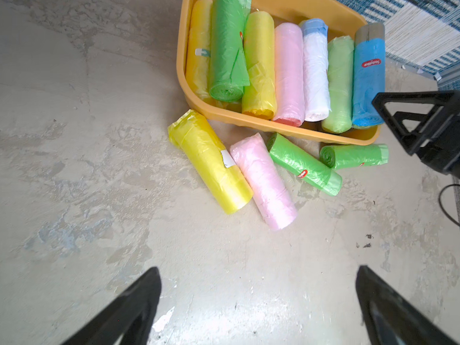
Which side of the jaws is the green roll located at 290,156 on in the picture, left or right?
=> right
To bring the green roll located at 290,156 to the yellow roll located at 190,132, should the robot move it toward the left or the right side of the image?
=> left
The spot occupied by the yellow roll located at 190,132 is where the pink roll located at 248,152 needs to end up; what move in the camera's left/right, up/down and forward/back directions gets it there? Give it in metres. Positive means right and down and forward.
=> -0.071, -0.022, -0.027
